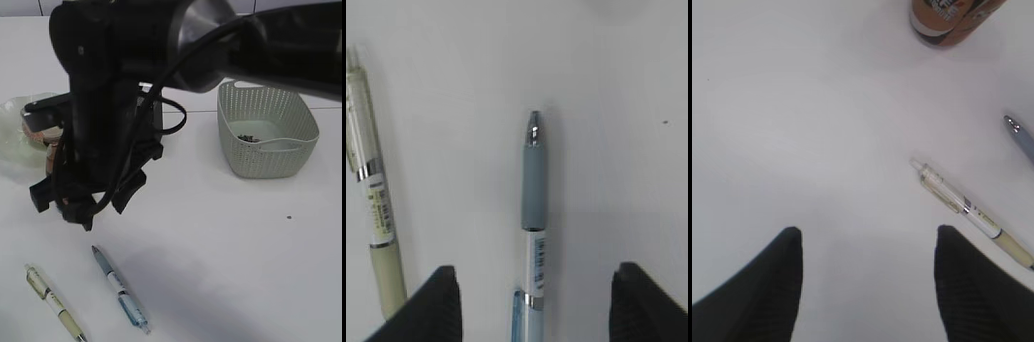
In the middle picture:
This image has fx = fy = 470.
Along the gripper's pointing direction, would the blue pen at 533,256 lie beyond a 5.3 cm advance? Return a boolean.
True
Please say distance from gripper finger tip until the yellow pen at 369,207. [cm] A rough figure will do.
Roughly 13 cm.
